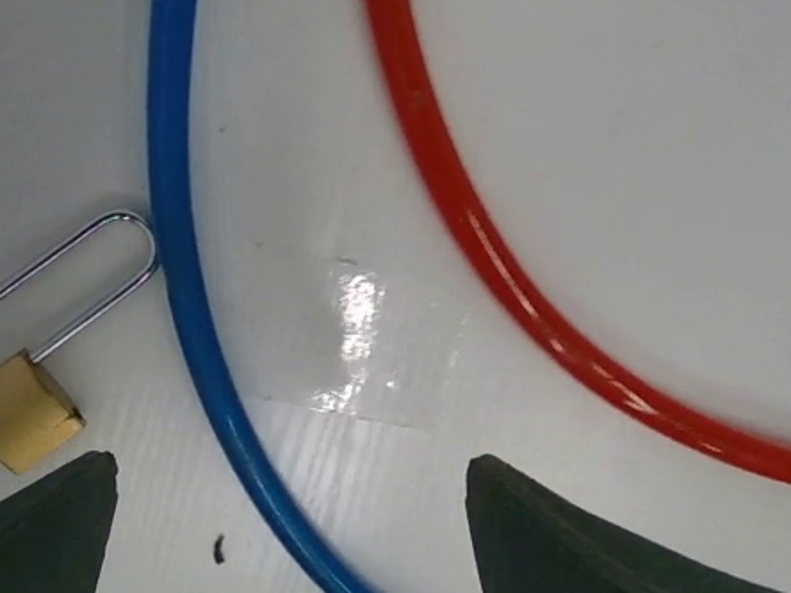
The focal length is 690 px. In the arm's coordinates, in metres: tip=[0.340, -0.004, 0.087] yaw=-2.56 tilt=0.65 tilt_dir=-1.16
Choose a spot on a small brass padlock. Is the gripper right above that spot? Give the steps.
Small brass padlock: at (22, 415)
Spot straight below the gripper: (259, 383)
Gap right in the picture ≈ -0.072 m
Gap up in the picture ≈ -0.006 m
Picture right, in the arm's axes = (cos(yaw), sin(yaw)) = (cos(-2.56), sin(-2.56)) = (-0.836, -0.549)
Picture up, in the arm's axes = (-sin(yaw), cos(yaw)) = (0.549, -0.836)
Move = gap right · picture right + gap up · picture up = -0.072 · (-0.836, -0.549) + (-0.006) · (0.549, -0.836) = (0.057, 0.045) m
Target = tip + move = (0.340, -0.004) + (0.057, 0.045) = (0.397, 0.041) m
Length of the move = √(0.057² + 0.045²) = 0.073 m
Lined up (within 0.02 m)? 0.073 ≥ 0.02, so no
